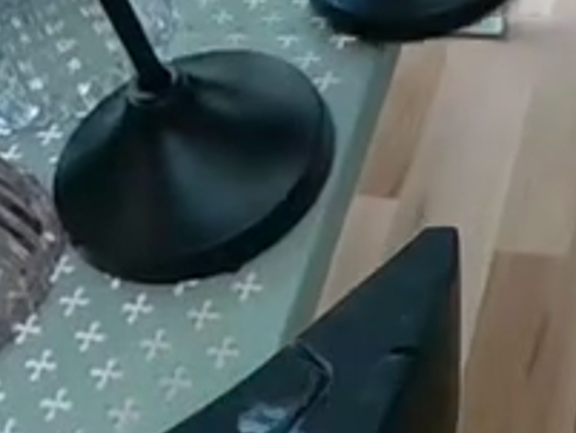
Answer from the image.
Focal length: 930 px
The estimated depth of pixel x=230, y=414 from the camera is 2.7 in.
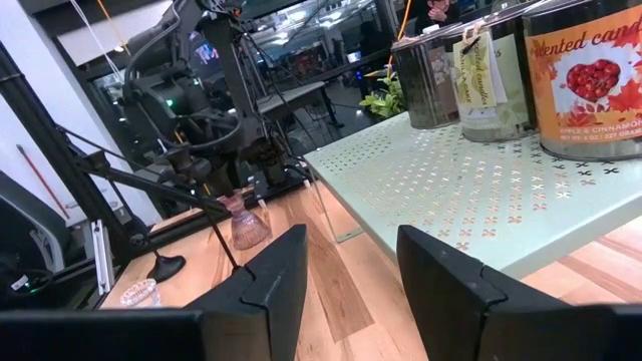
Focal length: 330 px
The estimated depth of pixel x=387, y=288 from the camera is 13.8 in.
